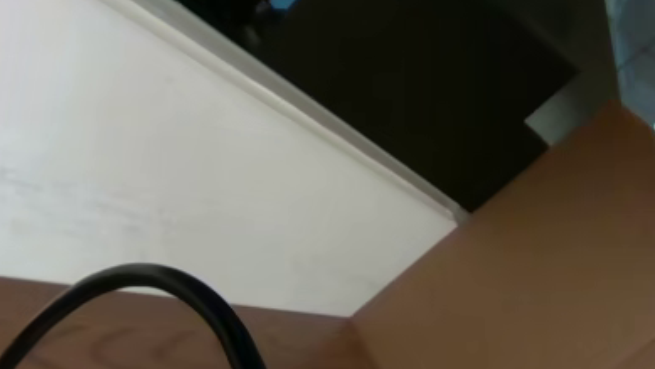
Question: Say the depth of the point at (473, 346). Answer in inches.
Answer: 46.7 in

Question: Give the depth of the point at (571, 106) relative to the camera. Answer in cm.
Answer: 125.1 cm

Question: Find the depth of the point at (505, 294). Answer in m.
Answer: 1.177 m

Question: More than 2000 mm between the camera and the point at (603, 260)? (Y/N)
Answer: N

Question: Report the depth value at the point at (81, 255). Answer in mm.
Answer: 670 mm

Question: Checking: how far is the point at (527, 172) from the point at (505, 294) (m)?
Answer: 0.265 m

